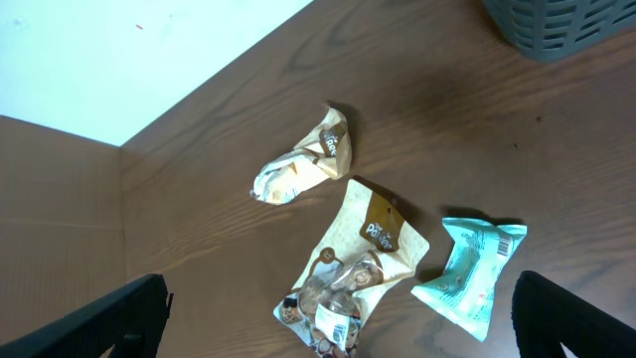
Checking point (332, 122) against point (525, 29), the one with less depth is point (525, 29).
The depth of point (166, 333) is 60.0 cm.
Relative to the camera, point (93, 209) sits at a depth of 70.2 cm.
Point (369, 112) is at a depth of 47.5 cm.
